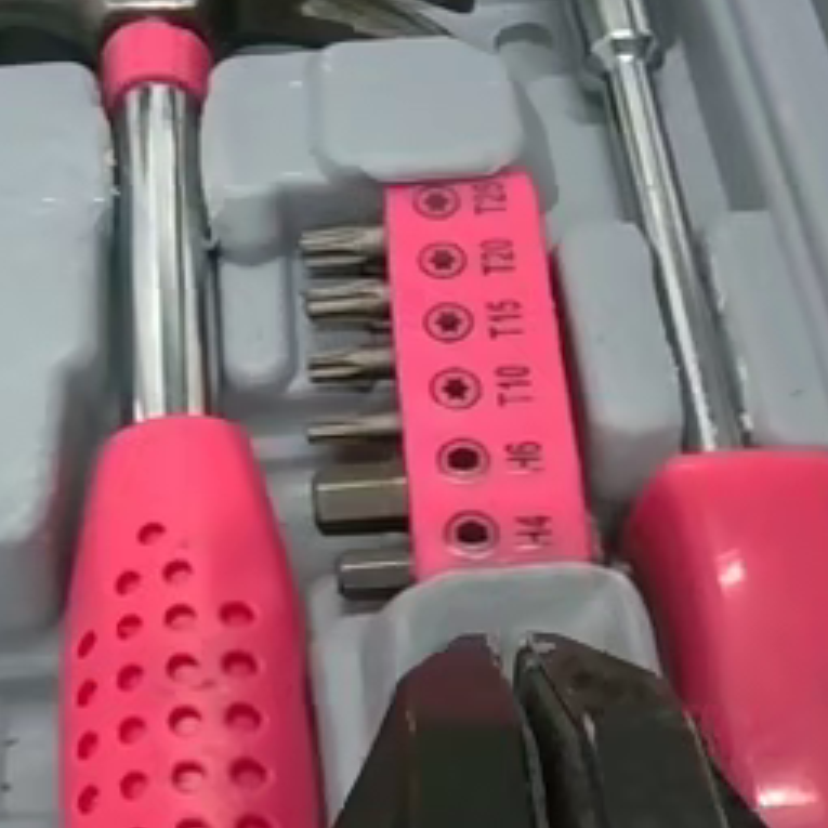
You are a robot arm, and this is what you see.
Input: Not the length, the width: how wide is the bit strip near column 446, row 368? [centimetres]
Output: about 1.5cm
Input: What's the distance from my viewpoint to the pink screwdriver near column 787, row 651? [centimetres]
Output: about 10.3cm
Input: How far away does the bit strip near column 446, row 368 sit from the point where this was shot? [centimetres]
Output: about 11.7cm
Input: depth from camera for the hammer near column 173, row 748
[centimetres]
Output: about 9.8cm
